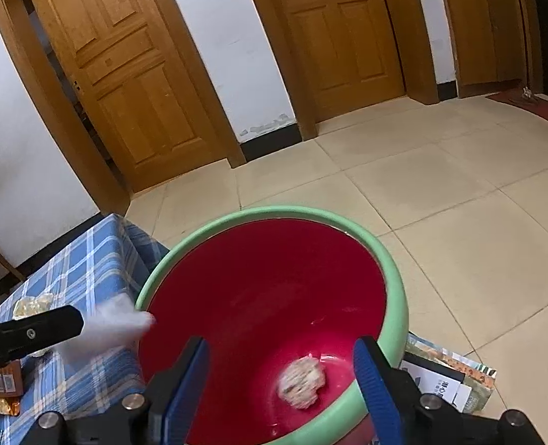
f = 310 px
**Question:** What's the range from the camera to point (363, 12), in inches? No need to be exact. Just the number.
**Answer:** 64

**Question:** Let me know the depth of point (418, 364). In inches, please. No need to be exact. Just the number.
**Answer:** 14

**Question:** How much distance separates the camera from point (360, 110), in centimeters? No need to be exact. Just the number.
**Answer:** 194

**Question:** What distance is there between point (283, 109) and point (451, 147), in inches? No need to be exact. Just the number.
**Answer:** 37

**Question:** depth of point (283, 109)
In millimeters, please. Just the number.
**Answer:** 1694

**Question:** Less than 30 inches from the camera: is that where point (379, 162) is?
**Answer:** No.

